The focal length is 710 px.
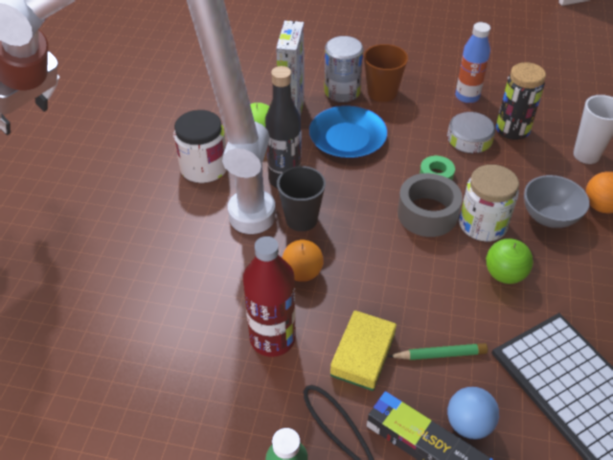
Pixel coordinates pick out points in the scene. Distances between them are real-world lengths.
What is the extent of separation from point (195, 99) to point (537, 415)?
880mm

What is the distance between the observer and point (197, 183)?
1.274 meters

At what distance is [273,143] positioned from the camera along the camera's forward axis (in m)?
1.188

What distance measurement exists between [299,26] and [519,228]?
531 millimetres

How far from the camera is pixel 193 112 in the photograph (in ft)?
4.079

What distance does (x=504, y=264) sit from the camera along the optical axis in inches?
42.60

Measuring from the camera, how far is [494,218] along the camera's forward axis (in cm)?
113.3

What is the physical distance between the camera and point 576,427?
944mm

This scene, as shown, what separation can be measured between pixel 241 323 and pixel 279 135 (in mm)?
316

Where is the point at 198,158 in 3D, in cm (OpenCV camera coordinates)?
(-18.6, -12.3, 122.4)

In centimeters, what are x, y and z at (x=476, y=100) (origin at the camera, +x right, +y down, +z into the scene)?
(34.2, -26.1, 142.6)

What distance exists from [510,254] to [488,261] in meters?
0.039

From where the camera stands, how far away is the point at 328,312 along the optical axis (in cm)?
108.8

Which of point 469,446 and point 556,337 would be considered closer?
point 469,446

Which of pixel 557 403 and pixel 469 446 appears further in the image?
pixel 557 403

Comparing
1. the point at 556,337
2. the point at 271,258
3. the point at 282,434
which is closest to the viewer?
the point at 282,434

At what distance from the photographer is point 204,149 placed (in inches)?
47.72
